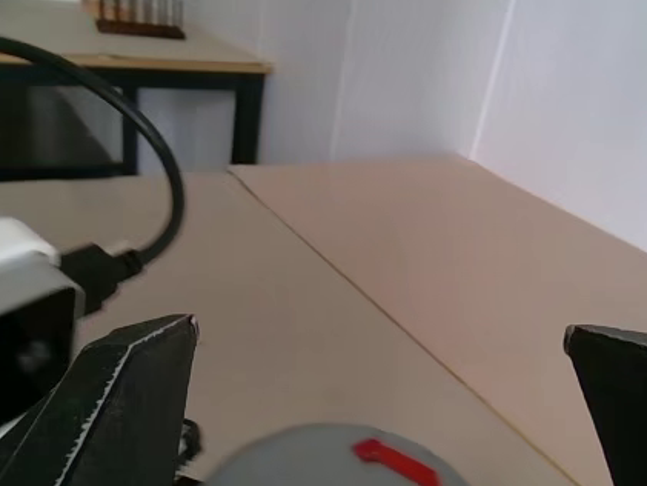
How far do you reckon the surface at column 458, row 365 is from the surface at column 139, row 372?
~39.7 centimetres
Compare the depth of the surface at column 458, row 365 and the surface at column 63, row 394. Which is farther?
the surface at column 458, row 365
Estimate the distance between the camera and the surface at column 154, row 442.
~7.9 centimetres
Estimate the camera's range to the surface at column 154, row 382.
~8.1 centimetres
